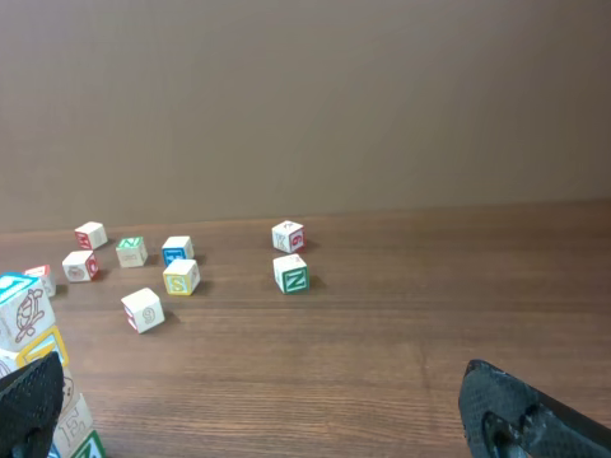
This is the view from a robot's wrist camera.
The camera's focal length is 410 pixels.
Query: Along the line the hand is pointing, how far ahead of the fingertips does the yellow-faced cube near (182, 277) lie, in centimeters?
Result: 32.7
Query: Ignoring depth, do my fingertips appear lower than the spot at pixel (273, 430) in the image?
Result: no
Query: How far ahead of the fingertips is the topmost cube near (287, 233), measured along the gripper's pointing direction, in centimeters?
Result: 40.7
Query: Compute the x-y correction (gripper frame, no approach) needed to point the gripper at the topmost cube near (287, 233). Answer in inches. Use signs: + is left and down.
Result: (-1.1, 6.1)
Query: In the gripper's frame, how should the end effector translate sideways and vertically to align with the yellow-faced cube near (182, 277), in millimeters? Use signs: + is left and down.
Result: (91, 172)
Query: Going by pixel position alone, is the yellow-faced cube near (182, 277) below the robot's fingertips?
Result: no
